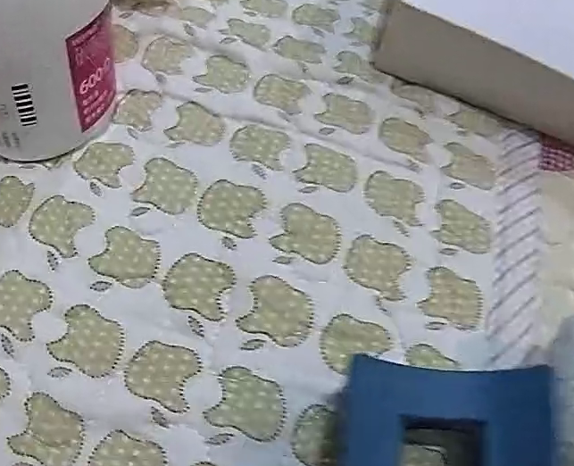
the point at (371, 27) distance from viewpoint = 21.7 cm
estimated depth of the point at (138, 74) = 18.8 cm
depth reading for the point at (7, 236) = 14.6 cm
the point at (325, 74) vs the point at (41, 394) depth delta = 7.0 cm
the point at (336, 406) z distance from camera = 13.4 cm
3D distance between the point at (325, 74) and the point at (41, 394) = 14.1 cm
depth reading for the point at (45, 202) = 15.4 cm
